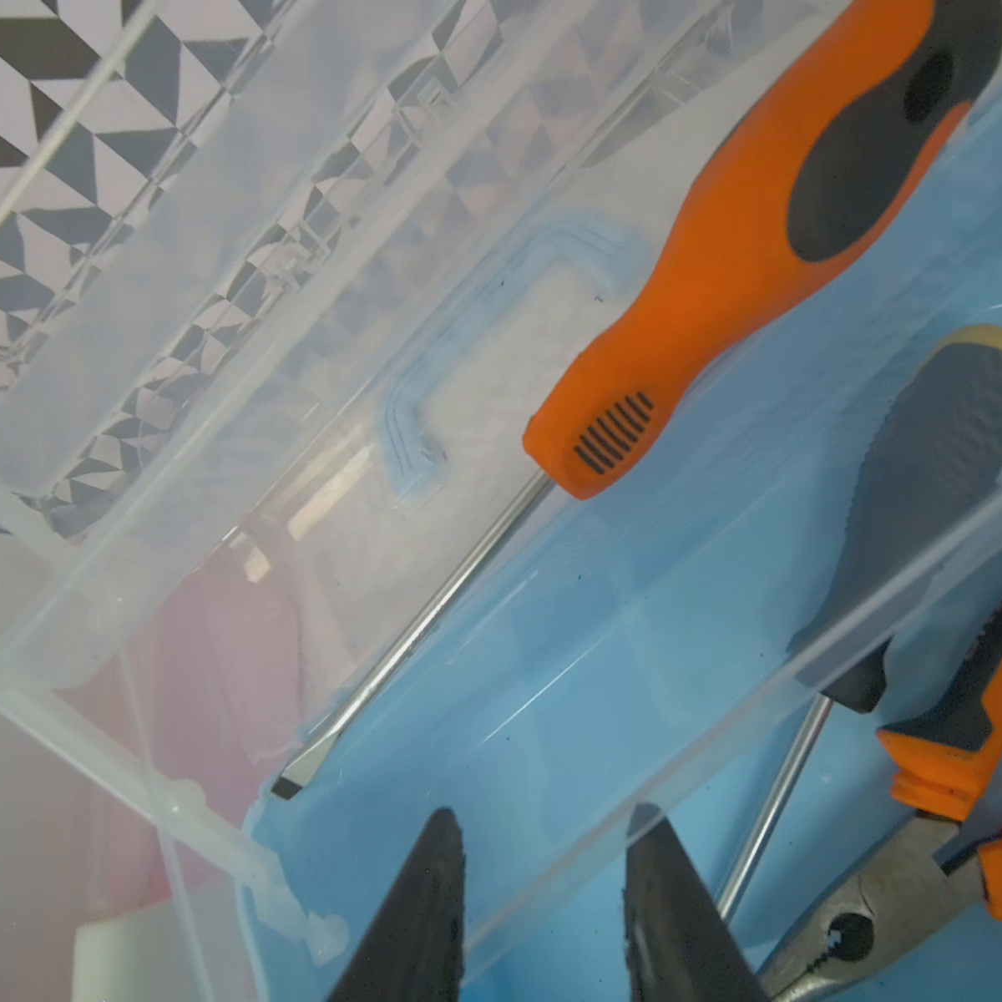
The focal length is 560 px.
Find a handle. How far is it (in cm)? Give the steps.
Location: (835, 144)
Edges: (700, 173), (826, 281)
Apparent size = √((826 − 700)² + (281 − 173)²) = 166 px
Actual size ≈ 2.7 cm
Depth = focal length × actual size / apparent size = 560 × 2.7 / 166 = 9.1 cm
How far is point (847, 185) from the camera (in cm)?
8.7
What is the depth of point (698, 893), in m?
0.071
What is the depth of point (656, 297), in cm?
9.7
